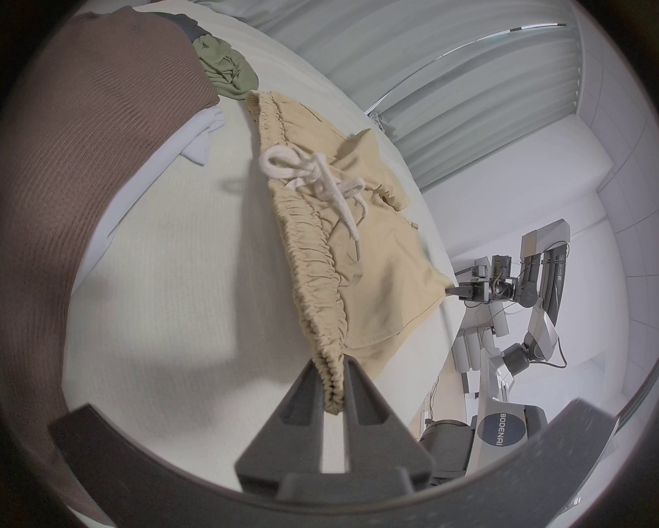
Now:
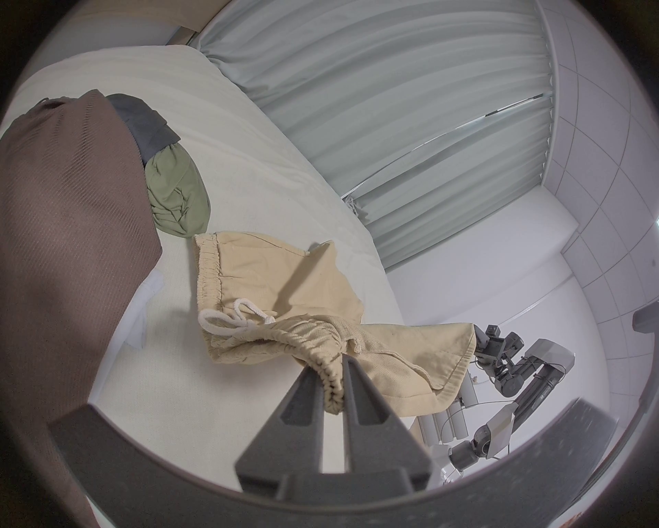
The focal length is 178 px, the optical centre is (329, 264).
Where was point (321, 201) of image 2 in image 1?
[349, 108]
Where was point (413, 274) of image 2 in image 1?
[446, 196]
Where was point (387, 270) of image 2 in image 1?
[420, 190]
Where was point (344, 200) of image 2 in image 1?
[369, 116]
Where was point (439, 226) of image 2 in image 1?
[473, 143]
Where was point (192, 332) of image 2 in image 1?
[259, 165]
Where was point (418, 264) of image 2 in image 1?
[451, 185]
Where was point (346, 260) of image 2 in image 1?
[384, 161]
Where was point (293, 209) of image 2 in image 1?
[327, 105]
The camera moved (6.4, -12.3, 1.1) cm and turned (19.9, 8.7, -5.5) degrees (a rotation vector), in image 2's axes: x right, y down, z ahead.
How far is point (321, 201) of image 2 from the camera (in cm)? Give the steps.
In image 1: (349, 108)
Lens distortion: too large to triangulate
Estimated depth ≈ 82.0 cm
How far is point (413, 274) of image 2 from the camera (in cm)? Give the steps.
In image 1: (446, 196)
Lens distortion: too large to triangulate
Estimated depth ≈ 213.4 cm
